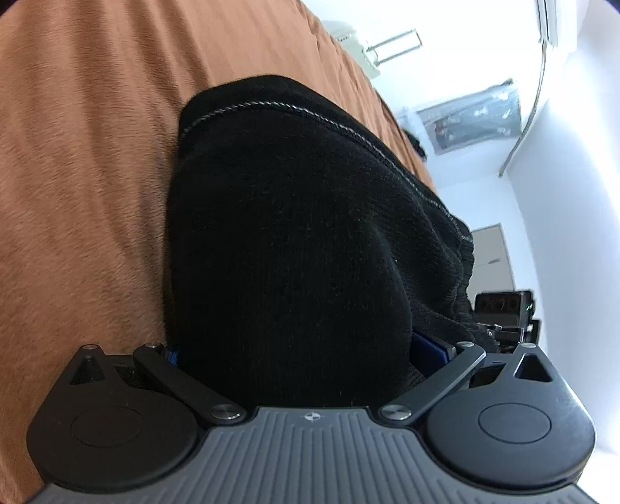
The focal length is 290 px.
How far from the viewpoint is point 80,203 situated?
0.099 metres

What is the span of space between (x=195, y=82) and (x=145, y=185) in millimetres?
93

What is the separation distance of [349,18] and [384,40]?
277 mm

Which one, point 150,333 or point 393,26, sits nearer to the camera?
point 150,333

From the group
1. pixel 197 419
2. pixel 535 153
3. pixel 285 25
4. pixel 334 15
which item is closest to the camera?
pixel 197 419

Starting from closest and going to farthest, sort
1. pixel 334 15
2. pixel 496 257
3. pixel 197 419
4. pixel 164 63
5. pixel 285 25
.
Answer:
pixel 197 419 → pixel 164 63 → pixel 285 25 → pixel 334 15 → pixel 496 257

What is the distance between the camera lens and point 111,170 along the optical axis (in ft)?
0.376

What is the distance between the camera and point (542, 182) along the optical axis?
230.9 cm

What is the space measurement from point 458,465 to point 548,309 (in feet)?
12.207

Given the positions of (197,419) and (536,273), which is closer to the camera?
(197,419)

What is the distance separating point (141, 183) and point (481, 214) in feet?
12.477

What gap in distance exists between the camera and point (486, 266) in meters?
3.022

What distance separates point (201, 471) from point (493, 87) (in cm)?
287.1

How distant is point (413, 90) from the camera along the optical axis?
1995 millimetres

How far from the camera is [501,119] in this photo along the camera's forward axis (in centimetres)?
221.9

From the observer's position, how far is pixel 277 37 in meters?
0.308

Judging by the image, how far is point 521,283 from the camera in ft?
9.002

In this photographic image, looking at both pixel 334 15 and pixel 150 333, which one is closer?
pixel 150 333

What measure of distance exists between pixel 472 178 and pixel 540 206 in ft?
3.484

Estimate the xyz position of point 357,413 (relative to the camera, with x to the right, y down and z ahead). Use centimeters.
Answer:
(1.1, 3.6, 5.9)

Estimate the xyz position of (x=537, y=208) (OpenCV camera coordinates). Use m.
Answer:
(2.586, -0.548, 2.522)

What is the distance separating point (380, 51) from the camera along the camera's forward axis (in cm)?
148.0

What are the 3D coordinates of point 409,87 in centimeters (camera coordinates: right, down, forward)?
(79.8, -138.0, 196.4)
